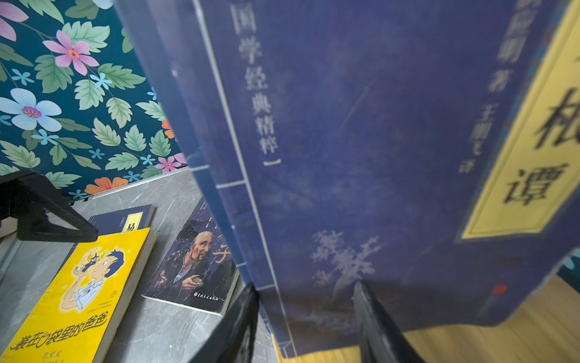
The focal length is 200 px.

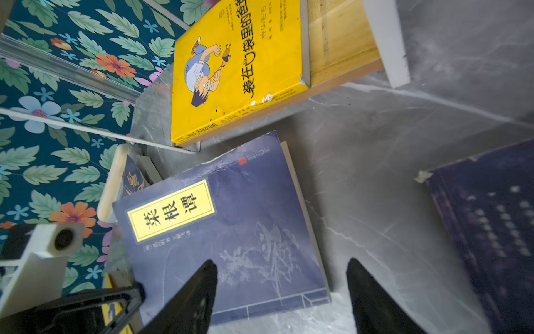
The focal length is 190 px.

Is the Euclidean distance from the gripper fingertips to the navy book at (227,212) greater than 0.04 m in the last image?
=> yes
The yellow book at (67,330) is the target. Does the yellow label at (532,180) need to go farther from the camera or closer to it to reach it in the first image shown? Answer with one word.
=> farther
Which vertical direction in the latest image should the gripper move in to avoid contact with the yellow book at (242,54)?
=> down
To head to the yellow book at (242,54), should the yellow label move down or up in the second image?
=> up
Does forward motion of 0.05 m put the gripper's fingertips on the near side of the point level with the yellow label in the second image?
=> yes
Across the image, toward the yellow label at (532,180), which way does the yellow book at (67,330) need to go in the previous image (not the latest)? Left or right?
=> right
